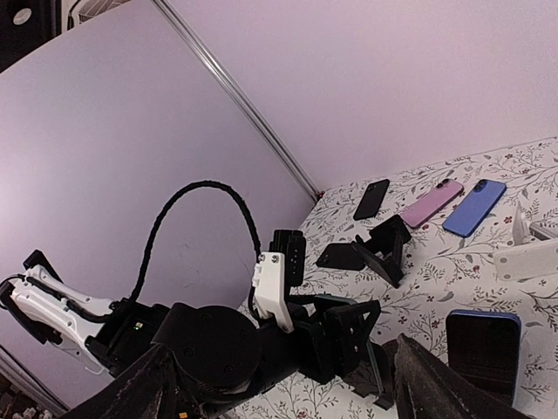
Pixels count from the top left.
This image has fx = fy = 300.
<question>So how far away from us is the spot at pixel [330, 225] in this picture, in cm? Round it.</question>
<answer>approx. 80cm</answer>
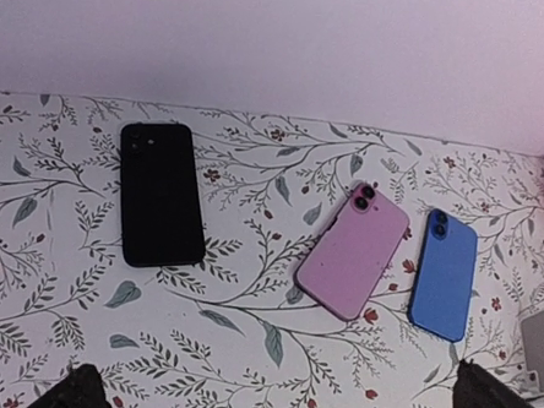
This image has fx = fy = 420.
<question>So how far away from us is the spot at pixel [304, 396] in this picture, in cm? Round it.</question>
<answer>approx. 32cm</answer>
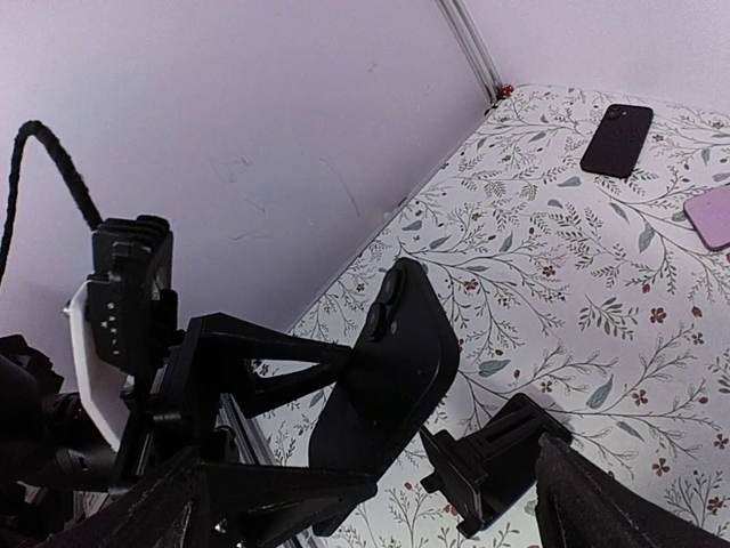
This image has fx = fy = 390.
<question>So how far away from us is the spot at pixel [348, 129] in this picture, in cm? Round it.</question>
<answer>approx. 57cm</answer>
